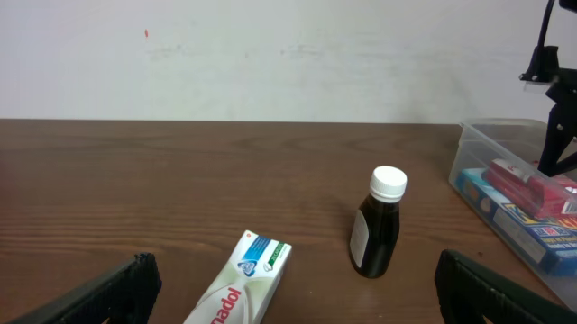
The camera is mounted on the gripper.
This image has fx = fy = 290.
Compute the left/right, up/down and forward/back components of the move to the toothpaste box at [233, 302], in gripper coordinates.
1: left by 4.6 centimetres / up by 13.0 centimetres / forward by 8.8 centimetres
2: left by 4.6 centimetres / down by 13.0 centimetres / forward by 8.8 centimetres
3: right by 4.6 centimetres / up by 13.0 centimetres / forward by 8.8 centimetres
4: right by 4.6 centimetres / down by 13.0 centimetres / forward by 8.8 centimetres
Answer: 2
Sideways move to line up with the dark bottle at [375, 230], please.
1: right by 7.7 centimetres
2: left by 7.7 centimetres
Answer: 1
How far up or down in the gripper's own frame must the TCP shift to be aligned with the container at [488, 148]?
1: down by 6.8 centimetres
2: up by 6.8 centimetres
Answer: 1
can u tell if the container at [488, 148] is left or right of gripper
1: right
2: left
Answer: 1
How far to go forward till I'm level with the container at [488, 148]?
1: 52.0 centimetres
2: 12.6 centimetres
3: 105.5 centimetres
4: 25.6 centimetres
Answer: 4
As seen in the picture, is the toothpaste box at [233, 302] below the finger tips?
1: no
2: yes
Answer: 2
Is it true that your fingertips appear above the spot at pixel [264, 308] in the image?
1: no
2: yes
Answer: 2
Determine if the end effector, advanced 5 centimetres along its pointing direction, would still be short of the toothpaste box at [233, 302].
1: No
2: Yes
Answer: 2
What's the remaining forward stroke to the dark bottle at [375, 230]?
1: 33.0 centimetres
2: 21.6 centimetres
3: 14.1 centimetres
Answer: 3
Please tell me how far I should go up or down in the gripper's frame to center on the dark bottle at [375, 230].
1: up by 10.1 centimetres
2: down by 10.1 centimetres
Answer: 2
